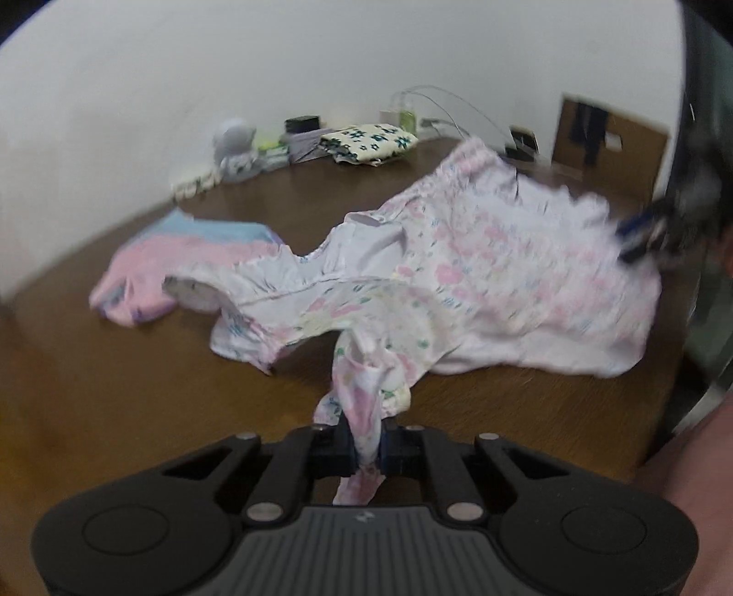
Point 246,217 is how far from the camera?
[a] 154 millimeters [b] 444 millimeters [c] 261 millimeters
b
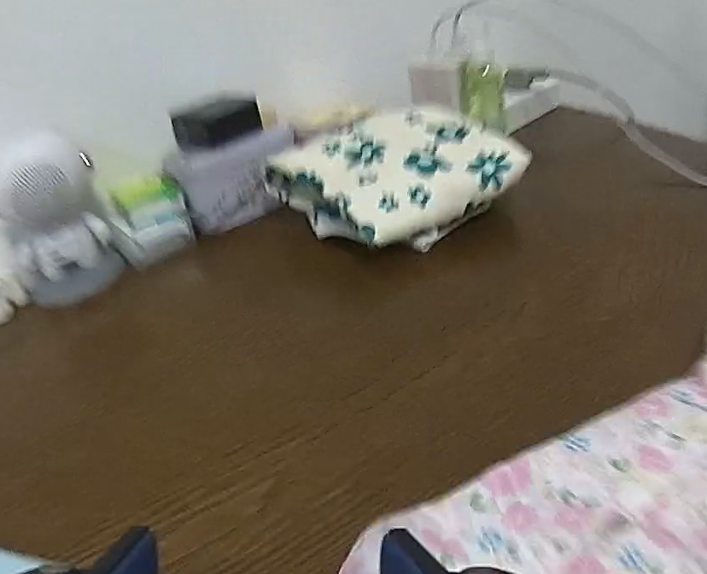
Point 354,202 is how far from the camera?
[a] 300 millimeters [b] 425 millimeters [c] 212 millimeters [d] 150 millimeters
b
